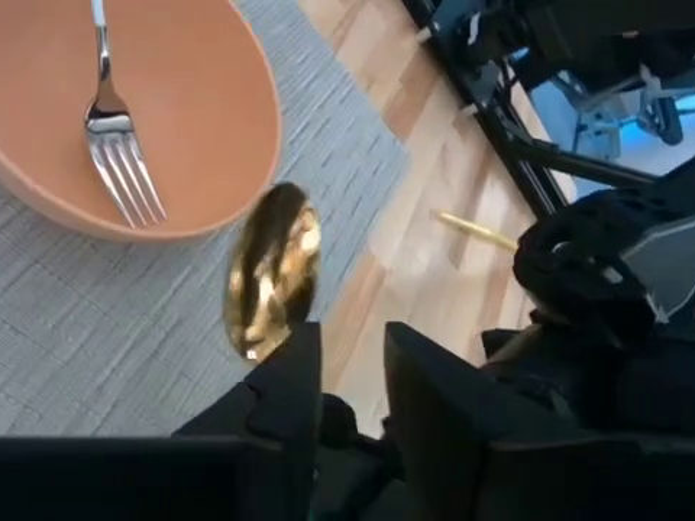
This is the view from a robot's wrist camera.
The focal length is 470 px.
depth of pixel x=561, y=44 relative to pixel x=110, y=36, how much more
A) 54.2 cm
B) 26.7 cm
B
Find how much deeper pixel x=16, y=200 is than pixel x=312, y=398 in this image.
A) 3.5 cm
B) 27.5 cm
C) 7.0 cm
D) 13.9 cm
D
Tell which is farther away: pixel x=582, y=365 or pixel x=142, y=359.
A) pixel x=142, y=359
B) pixel x=582, y=365
A
How far is pixel x=330, y=196 from me, looking through this camera?
A) 38.0 cm
B) 8.3 cm
C) 17.8 cm
A
Say how far pixel x=330, y=196 is from pixel x=312, y=398.
A) 46.2 cm
B) 31.3 cm
B
Can you measure pixel x=16, y=200 to pixel x=142, y=359?
A) 10.1 cm
B) 17.3 cm
A
